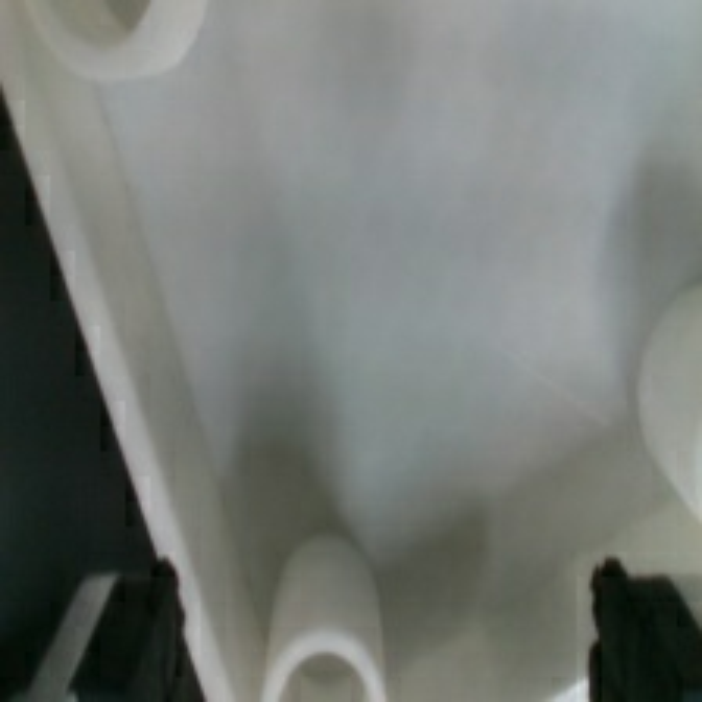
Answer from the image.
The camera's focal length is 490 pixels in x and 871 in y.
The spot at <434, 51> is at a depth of 13 centimetres.
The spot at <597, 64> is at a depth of 13 centimetres.
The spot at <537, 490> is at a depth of 15 centimetres.
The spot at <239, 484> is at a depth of 14 centimetres.
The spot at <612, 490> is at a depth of 15 centimetres.
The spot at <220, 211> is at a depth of 13 centimetres.
